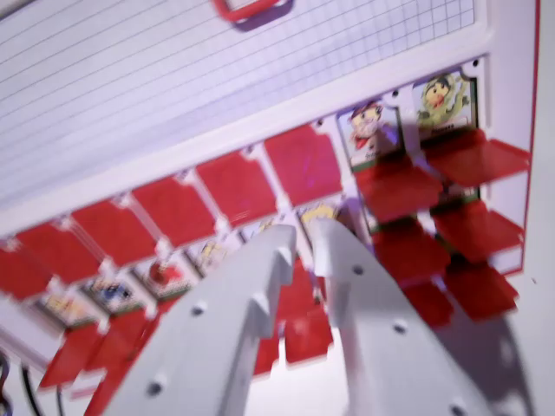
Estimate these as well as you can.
hey which is further back, point <422, 13> or point <28, 351> Answer: point <28, 351>
hey which is further back, point <105, 96> or point <61, 324> Answer: point <61, 324>
hey which is further back, point <133, 292> or point <492, 371> Answer: point <492, 371>
